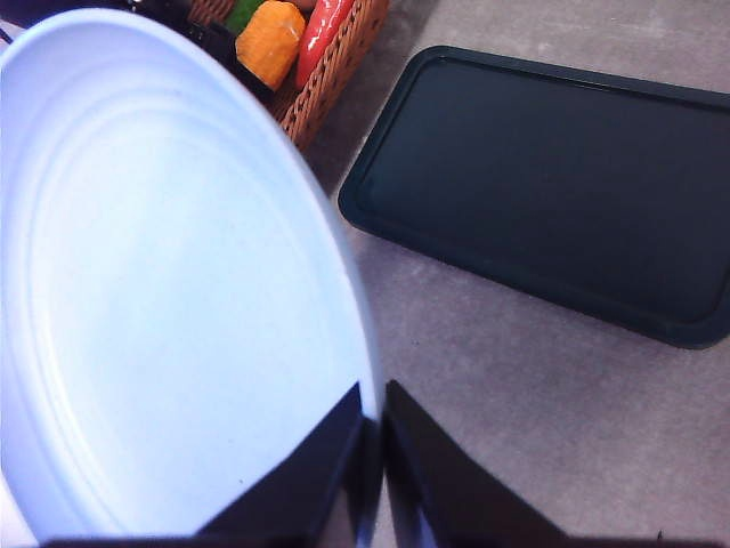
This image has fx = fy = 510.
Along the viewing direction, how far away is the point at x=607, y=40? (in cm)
36.5 cm
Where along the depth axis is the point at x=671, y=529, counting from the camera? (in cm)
25.9 cm
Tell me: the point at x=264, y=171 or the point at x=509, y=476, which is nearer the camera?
the point at x=264, y=171
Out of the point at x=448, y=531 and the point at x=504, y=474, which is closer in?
the point at x=448, y=531
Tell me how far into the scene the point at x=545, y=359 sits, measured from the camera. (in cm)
30.7 cm
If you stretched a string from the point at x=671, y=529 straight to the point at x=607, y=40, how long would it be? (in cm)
31.2 cm
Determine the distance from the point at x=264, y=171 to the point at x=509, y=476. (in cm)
23.6 cm
